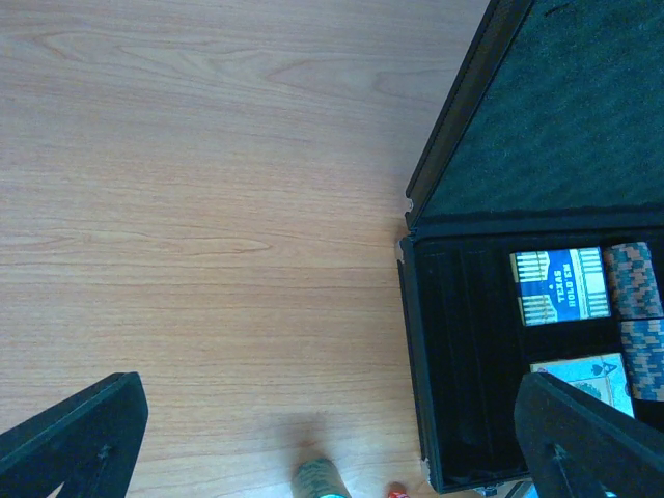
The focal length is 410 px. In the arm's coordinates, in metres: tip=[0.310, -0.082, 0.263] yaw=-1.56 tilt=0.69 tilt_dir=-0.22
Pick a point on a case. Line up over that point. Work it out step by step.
Case: pixel (543, 158)
Going straight down, the gripper lands at: (274, 361)
Offset right in the picture ≈ 0.186 m
Offset up in the picture ≈ 0.147 m
Picture right, in the arm's axes = (cos(yaw), sin(yaw)) = (cos(-1.56), sin(-1.56)) = (0.011, -1.000)
Picture up, in the arm's axes = (-sin(yaw), cos(yaw)) = (1.000, 0.011)
Move = offset right * picture right + offset up * picture up = 0.186 * (0.011, -1.000) + 0.147 * (1.000, 0.011) = (0.149, -0.184) m
Target = tip + move = (0.310, -0.082) + (0.149, -0.184) = (0.459, -0.266) m
Distance to move = sqrt(0.149^2 + (-0.184)^2) = 0.237 m
Already lined up (within 0.02 m)? 0.237 >= 0.02, so no
